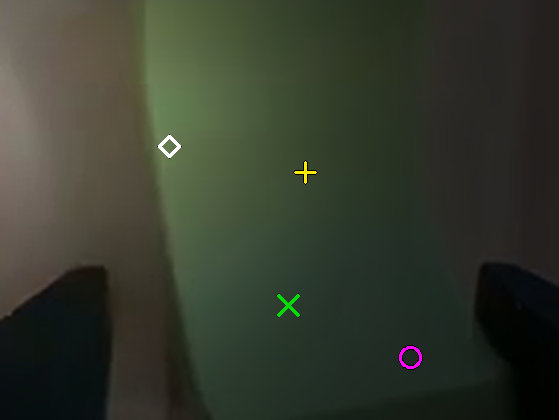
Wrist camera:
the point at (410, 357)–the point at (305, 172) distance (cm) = 2
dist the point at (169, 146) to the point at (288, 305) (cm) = 2
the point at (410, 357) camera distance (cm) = 9
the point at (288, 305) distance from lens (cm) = 10
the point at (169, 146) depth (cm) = 10
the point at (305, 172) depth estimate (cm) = 10
